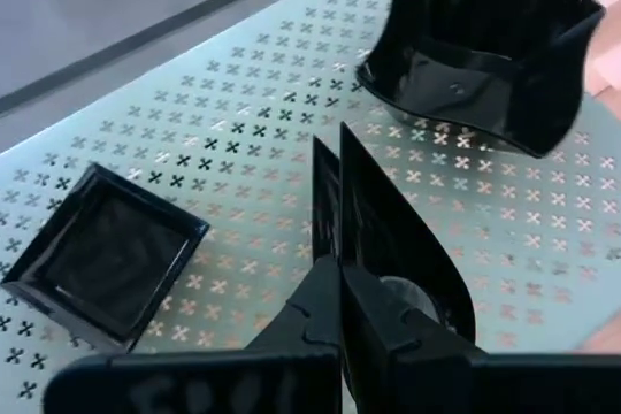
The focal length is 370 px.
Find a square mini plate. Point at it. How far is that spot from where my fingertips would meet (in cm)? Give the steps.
Where the fingertips would meet: pixel (343, 275), depth ≈ 11.0 cm
Square mini plate: pixel (94, 271), depth ≈ 16.1 cm
Forward = object depth - fingertip depth = 16.1 - 11.0 = 5.1 cm
Right of the fingertips ≈ -10.3 cm
Down from the fingertips ≈ 0.8 cm
Distance = sqrt(forward^2 + right^2 + down^2) = sqrt(5.1^2 + (-10.3)^2 + 0.8^2) = 11.5 cm
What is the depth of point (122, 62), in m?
1.441
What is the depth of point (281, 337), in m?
0.063
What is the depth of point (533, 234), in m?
0.167
